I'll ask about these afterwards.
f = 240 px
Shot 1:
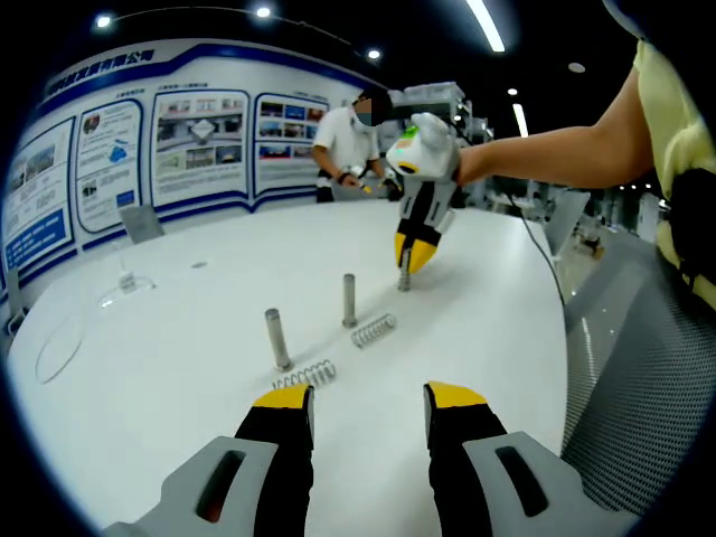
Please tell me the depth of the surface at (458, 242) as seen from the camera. ~59.5 centimetres
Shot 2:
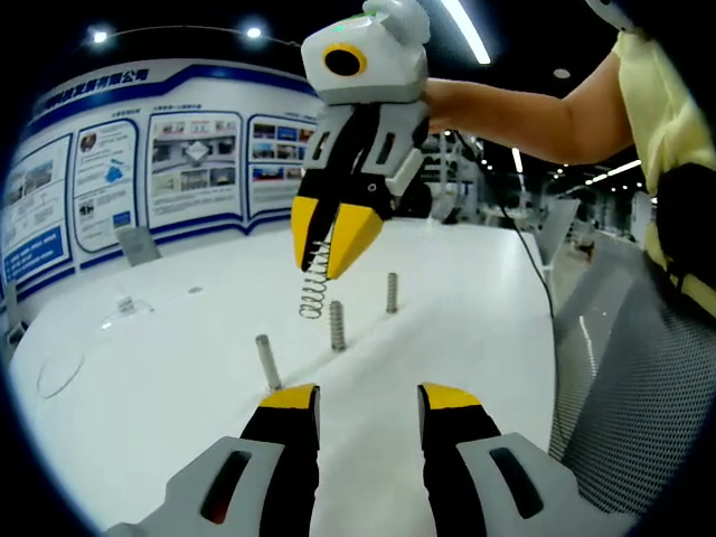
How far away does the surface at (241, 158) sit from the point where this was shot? ~184.6 centimetres
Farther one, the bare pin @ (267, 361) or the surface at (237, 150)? The surface at (237, 150)
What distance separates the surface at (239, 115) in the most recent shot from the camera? ~166.9 centimetres
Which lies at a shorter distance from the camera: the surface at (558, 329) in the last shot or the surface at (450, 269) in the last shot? The surface at (558, 329) in the last shot
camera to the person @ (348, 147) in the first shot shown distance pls ~131.5 centimetres
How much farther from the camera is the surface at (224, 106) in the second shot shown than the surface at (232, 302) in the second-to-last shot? 122.1 centimetres
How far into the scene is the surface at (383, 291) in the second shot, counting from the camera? ~41.7 centimetres
